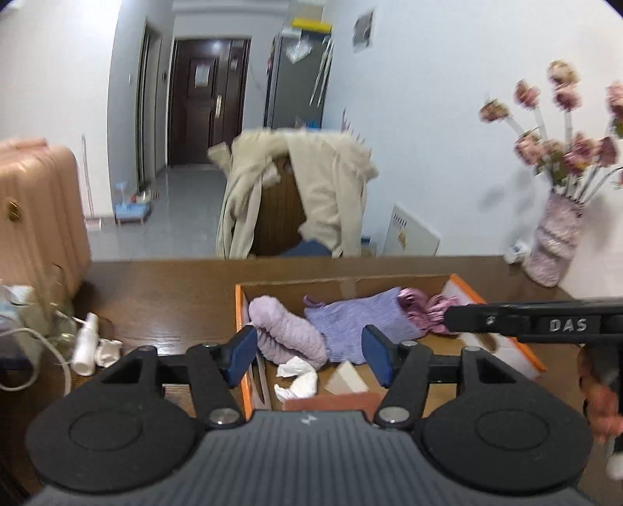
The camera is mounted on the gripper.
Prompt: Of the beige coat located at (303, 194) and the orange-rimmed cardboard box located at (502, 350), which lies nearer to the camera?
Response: The orange-rimmed cardboard box is closest.

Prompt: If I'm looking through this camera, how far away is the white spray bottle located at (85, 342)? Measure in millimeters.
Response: 261 millimeters.

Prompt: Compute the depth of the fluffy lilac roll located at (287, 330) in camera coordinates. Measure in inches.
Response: I'd estimate 11.9 inches.

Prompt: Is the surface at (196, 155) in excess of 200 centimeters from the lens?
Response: Yes

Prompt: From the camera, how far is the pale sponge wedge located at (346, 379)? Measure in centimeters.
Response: Roughly 28.0 centimeters.

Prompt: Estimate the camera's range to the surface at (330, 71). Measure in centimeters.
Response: It's roughly 240.3 centimeters from the lens.

